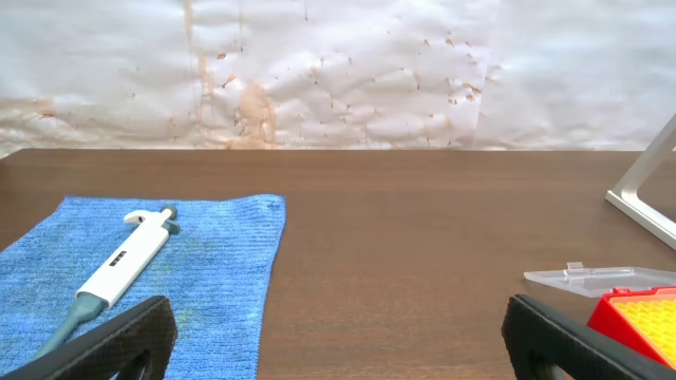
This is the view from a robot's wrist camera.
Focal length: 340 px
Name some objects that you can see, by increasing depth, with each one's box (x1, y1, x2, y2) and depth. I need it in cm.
- red pipette tip box: [587, 286, 676, 368]; 23.4 cm
- white pipette: [34, 206, 180, 359]; 30.4 cm
- clear plastic lid: [524, 262, 676, 298]; 34.1 cm
- blue cloth towel: [0, 195, 285, 380]; 34.5 cm
- white metal stand: [605, 115, 676, 249]; 46.0 cm

